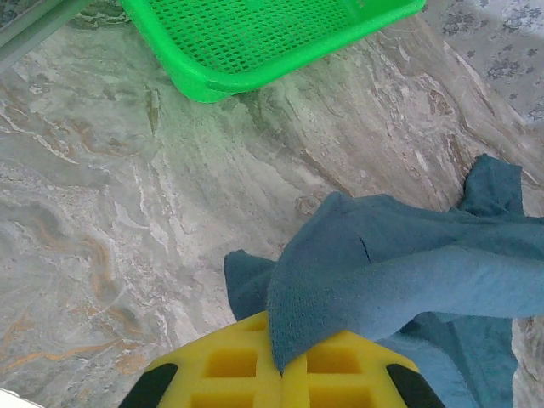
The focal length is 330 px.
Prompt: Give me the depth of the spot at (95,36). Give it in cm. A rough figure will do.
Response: 33 cm.

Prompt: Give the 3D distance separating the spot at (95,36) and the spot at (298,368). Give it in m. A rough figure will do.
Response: 0.39 m.

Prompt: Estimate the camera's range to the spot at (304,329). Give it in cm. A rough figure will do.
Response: 8 cm.

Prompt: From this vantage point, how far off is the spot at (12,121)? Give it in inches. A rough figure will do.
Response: 11 in.

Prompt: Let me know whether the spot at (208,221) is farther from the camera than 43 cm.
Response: No.

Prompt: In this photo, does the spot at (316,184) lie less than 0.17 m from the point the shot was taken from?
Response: No.

